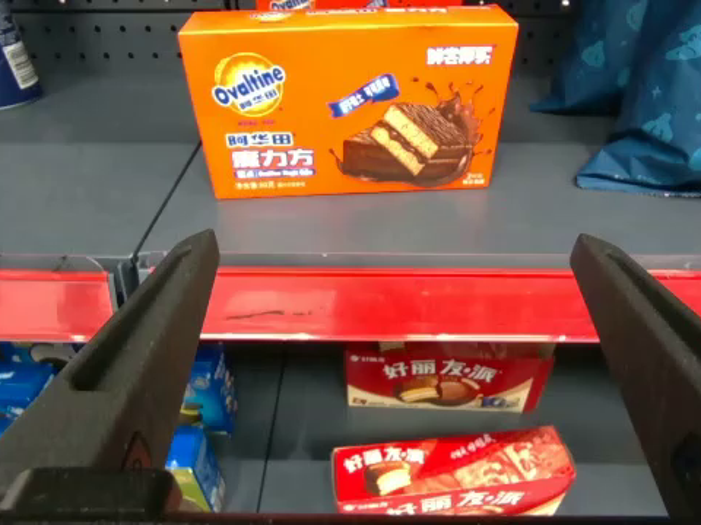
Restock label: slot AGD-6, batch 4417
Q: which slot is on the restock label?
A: AGD-6
Q: The spot at pixel (284, 254) vs the spot at pixel (189, 180), which is nearer the lens?
A: The spot at pixel (284, 254).
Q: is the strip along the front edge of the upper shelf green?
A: No, it's red
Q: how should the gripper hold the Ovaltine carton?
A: Gently by its sides, don't crush it
Q: Tell me how far into the scene the orange box seen at (343, 99) sits, measured from the camera. Measure in cm. A rough figure will do.
A: ~27 cm.
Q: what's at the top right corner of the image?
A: It's a dark blue bag or cloth with a lighter blue print.
